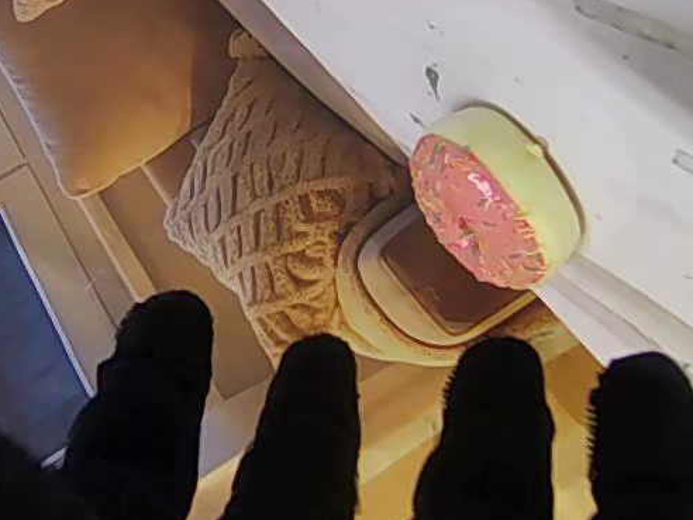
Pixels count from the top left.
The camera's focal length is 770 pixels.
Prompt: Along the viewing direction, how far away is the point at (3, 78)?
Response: Its depth is about 68.0 cm.

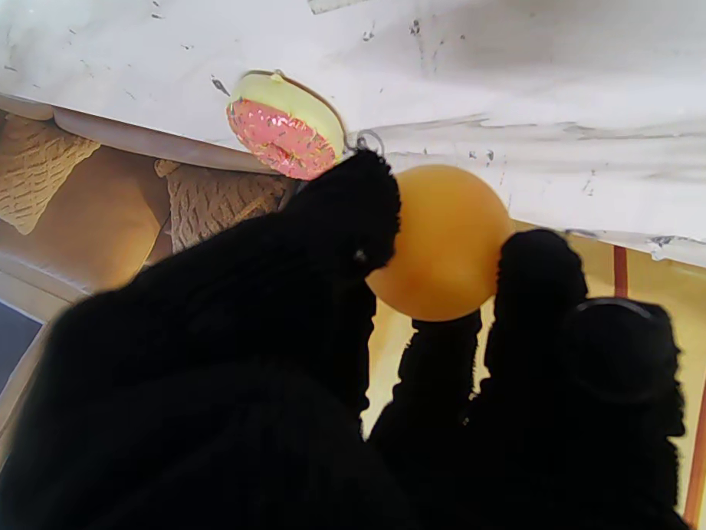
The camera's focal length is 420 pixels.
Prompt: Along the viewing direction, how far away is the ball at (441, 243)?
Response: Its depth is about 11.1 cm.

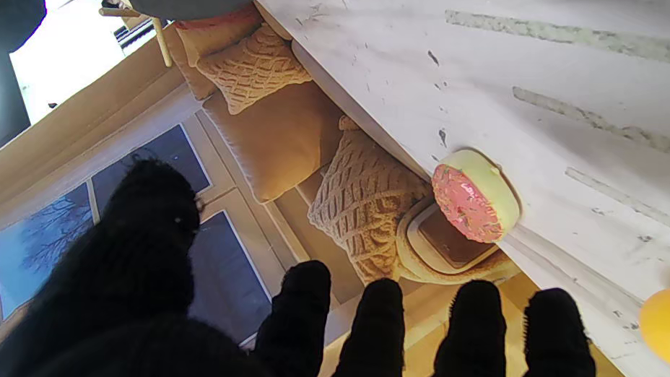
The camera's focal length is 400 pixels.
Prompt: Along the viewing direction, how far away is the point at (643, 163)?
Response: Its depth is about 17.6 cm.

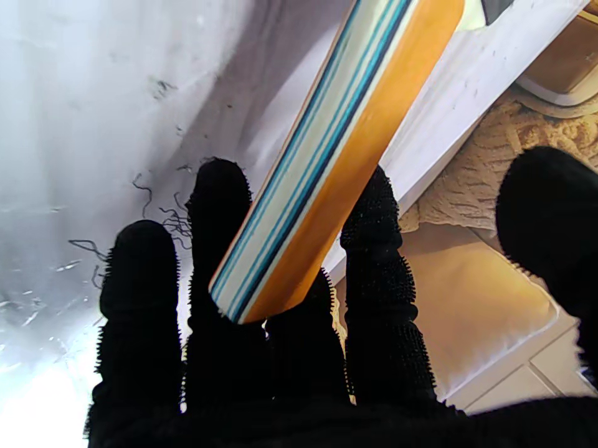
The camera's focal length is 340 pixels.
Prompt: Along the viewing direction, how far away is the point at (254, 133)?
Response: Its depth is about 12.8 cm.

